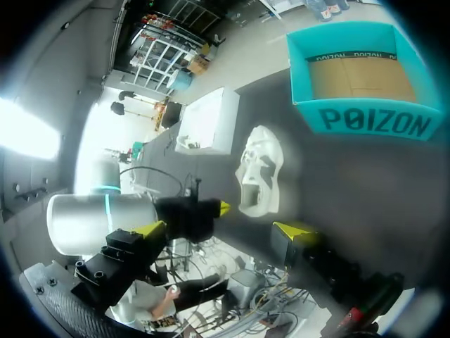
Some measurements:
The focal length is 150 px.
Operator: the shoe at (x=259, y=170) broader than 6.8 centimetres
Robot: Yes
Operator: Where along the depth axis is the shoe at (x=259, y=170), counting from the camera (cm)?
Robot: 40.4 centimetres
